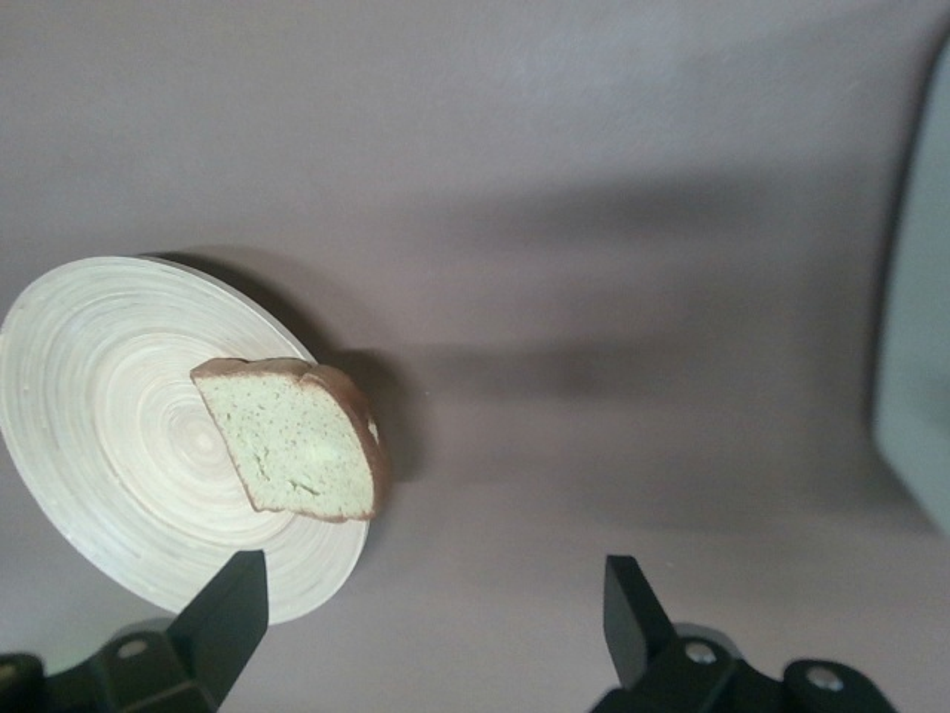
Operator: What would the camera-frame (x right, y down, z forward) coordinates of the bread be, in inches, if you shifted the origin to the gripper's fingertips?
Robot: (-4.0, -0.8, 7.4)
